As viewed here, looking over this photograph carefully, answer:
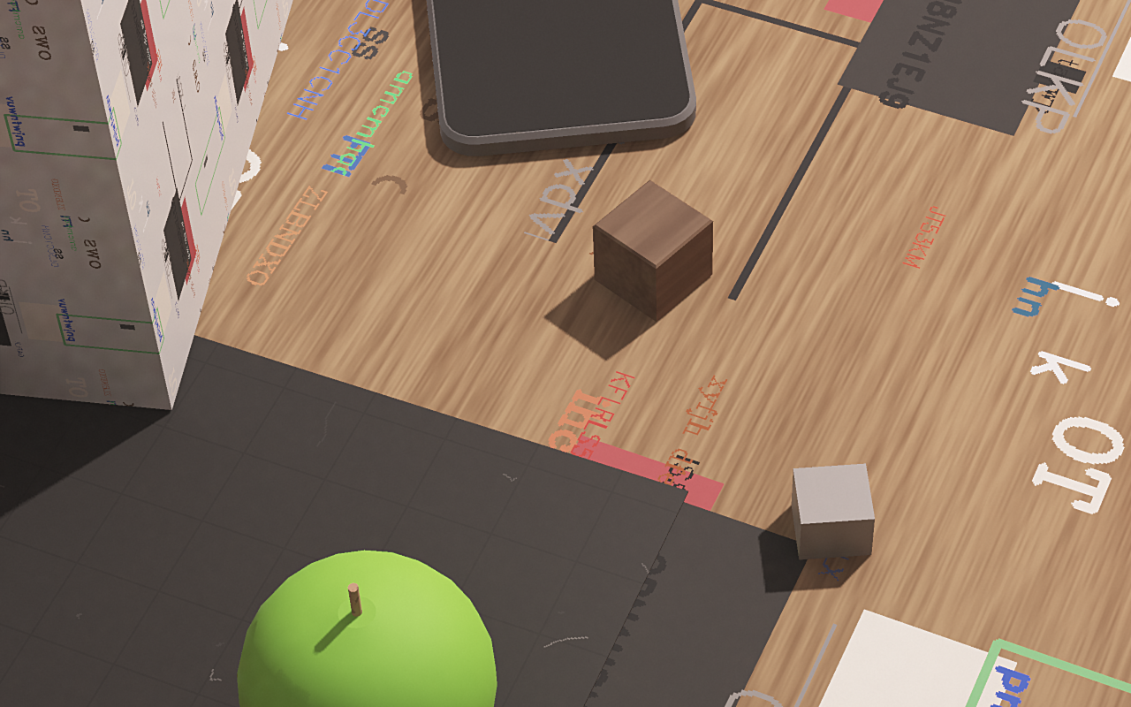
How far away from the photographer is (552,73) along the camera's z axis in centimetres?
84.4

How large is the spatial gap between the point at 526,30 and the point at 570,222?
73 millimetres

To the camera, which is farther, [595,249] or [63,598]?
[595,249]

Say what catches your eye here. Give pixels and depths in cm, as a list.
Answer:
- cube (653, 250): 77.6 cm

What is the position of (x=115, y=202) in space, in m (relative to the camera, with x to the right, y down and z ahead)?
(-0.114, -0.038, 0.710)

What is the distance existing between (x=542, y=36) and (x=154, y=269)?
168mm

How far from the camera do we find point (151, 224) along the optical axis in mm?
736

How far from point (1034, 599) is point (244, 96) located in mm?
275

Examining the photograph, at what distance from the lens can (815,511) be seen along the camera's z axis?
0.73m

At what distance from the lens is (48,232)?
723mm

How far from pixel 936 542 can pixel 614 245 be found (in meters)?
0.12

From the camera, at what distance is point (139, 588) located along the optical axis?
737 mm

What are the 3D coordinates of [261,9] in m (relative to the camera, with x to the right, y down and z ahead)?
(-0.090, -0.102, 0.837)

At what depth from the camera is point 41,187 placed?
0.71 meters

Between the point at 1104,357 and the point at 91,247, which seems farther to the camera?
the point at 1104,357

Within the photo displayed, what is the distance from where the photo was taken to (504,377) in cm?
78.0

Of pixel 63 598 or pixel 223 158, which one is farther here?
pixel 223 158

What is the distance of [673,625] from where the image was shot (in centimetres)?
72.5
